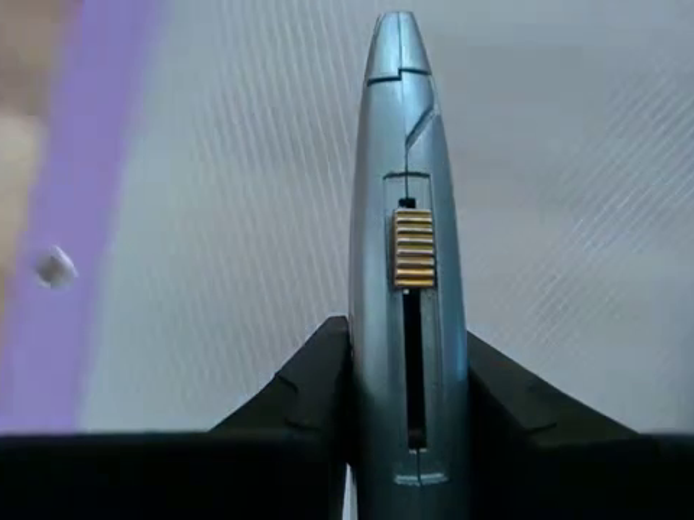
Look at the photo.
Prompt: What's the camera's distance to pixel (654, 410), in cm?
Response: approximately 15 centimetres

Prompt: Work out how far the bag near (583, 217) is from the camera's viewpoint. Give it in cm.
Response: approximately 15 centimetres

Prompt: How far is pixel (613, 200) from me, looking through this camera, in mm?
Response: approximately 146 millimetres

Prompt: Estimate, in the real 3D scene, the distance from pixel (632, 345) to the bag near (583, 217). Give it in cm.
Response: approximately 5 centimetres

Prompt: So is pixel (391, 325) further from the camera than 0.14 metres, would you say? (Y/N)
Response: N

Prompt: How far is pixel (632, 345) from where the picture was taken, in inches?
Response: approximately 6 inches

